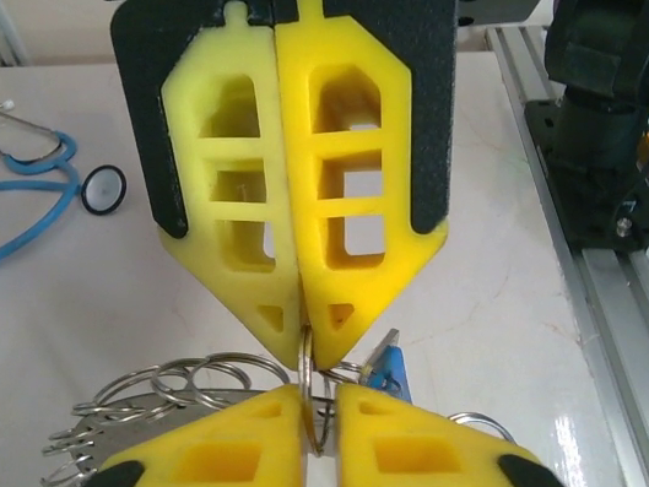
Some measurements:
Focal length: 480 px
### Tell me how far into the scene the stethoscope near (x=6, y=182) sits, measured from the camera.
455 millimetres from the camera.

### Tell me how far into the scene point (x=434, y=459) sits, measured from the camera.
72 millimetres from the camera.

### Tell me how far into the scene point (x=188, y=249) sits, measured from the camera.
88 millimetres from the camera.

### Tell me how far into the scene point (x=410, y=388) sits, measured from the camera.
280 millimetres from the camera.

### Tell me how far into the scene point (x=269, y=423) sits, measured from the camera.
75 millimetres from the camera.

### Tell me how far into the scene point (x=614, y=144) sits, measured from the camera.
359 millimetres from the camera.

